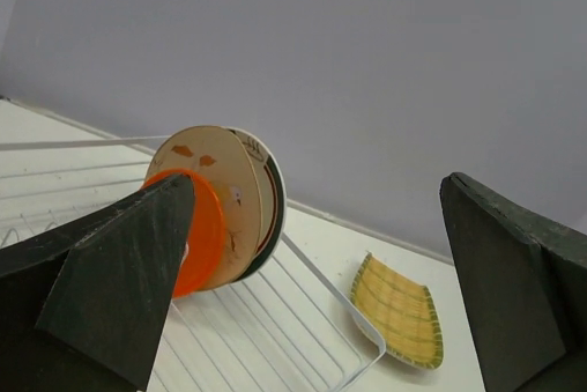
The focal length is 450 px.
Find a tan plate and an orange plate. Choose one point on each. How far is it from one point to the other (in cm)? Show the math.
Tan plate: pixel (396, 304), depth ≈ 76.2 cm
Orange plate: pixel (207, 235), depth ≈ 51.1 cm
Gap across the image ≈ 30.4 cm
Depth gap = 76.2 - 51.1 = 25.1 cm
Distance = √(gap across the image² + depth gap²) = √(30.4² + 25.1²) = 39.4 cm
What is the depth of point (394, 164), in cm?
90.0
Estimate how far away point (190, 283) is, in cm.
50.8
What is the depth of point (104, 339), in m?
0.092
